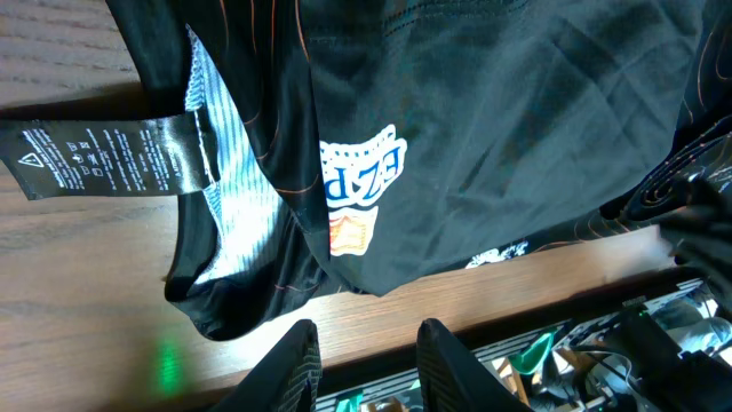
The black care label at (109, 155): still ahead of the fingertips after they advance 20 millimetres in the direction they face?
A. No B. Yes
B. Yes
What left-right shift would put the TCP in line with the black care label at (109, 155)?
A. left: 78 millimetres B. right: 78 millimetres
A. left: 78 millimetres
